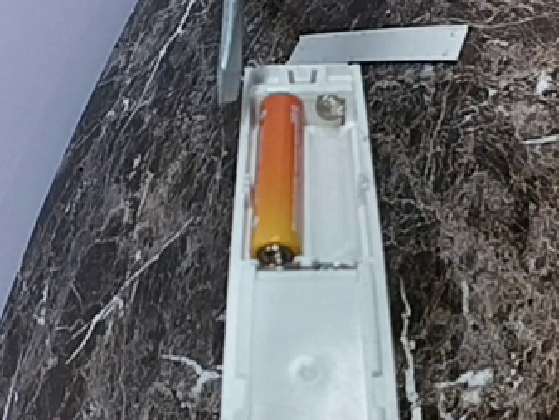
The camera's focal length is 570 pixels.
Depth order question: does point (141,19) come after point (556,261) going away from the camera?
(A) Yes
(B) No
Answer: (A) Yes
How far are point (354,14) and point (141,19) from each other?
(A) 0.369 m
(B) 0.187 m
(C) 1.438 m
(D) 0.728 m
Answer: (A) 0.369 m
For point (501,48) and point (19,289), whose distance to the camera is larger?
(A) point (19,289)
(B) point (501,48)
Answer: (A) point (19,289)
